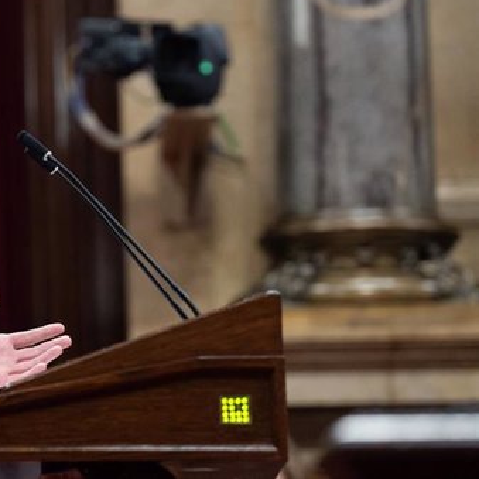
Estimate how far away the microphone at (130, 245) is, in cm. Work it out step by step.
Edges: (20, 131), (195, 317)
True span across the view: about 35.1 cm
Span in the image = sqrt((195 - 20)^2 + (317 - 131)^2) = 255 px
Focal length: about 3620 px
Depth = focal length * true span / span in the image = 3620 * 35.1 / 255 = 498.3 cm
